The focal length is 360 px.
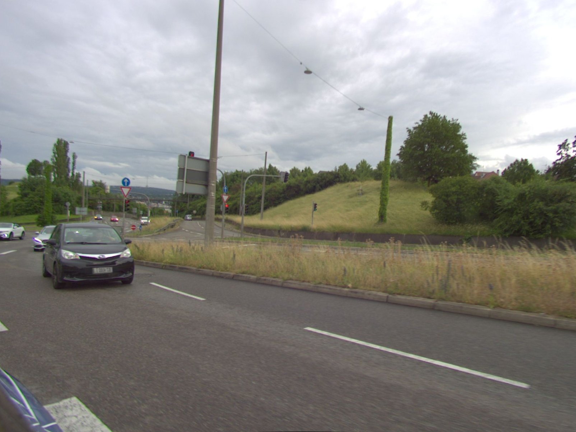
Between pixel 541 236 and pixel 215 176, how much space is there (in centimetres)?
2219

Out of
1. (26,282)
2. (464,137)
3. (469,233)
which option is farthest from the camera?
(464,137)

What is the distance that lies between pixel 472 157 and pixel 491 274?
1826 inches

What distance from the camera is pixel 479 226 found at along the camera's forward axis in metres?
28.4

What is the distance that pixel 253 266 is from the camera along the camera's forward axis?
36.7 feet

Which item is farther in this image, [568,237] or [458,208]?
[458,208]

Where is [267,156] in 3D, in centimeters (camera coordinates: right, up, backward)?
(-302, 872, -5419)

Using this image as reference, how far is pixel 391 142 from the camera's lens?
34.0 metres

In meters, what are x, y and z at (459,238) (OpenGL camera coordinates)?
(13.32, -1.69, -27.32)

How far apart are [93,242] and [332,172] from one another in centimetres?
5825

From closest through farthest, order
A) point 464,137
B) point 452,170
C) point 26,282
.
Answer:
point 26,282
point 452,170
point 464,137

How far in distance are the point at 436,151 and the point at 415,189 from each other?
5426mm

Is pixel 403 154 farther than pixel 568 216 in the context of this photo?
Yes

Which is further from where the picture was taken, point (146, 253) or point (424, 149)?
point (424, 149)

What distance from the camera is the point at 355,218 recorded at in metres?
38.8

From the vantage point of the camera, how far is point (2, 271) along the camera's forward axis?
40.1 ft

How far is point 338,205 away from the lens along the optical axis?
47622 millimetres

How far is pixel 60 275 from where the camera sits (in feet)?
30.0

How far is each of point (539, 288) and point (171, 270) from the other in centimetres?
1103

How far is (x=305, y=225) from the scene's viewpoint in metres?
40.0

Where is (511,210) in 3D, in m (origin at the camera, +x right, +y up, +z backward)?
(16.31, 0.43, -25.45)

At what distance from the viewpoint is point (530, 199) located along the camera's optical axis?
25.2 metres

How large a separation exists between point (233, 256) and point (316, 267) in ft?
11.8
